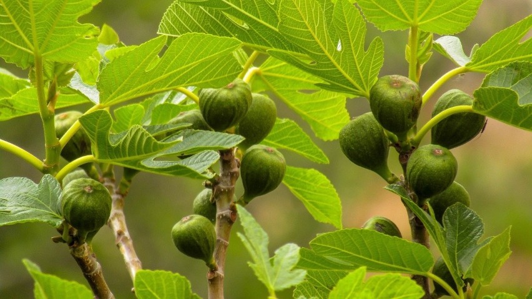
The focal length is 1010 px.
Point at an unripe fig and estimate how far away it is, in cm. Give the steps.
Location: (366, 144)
Opposite edges: (351, 120), (387, 179)
Size in pixels = sqrt((387 - 351)^2 + (179 - 120)^2) = 69 px
Actual size ≈ 4.8 cm
Distance from the camera = focal length * actual size / size in pixels = 1010 * 4.8 / 69 = 70.3 cm
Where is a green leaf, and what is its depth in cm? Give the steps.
Location: (170, 67)
Opposite edges: (97, 84), (240, 45)
Size in pixels = sqrt((240 - 97)^2 + (84 - 45)^2) = 148 px
Actual size ≈ 9.9 cm
Distance from the camera = focal length * actual size / size in pixels = 1010 * 9.9 / 148 = 67.6 cm
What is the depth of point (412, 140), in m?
0.701
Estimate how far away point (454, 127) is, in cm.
70.1
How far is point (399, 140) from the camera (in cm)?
69.8
